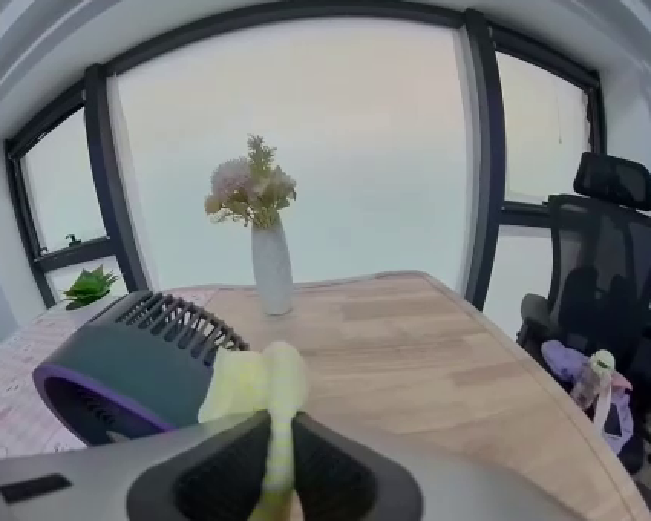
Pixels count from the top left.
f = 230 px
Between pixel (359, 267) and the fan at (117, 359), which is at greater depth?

Pixel (359, 267).

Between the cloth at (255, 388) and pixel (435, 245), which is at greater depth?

Pixel (435, 245).

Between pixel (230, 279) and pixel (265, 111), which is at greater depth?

Pixel (230, 279).

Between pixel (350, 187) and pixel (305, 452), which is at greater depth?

Pixel (350, 187).

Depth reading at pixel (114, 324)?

95 mm.

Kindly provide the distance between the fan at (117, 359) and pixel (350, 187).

982 mm.

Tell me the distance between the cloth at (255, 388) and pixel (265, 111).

1046 mm.

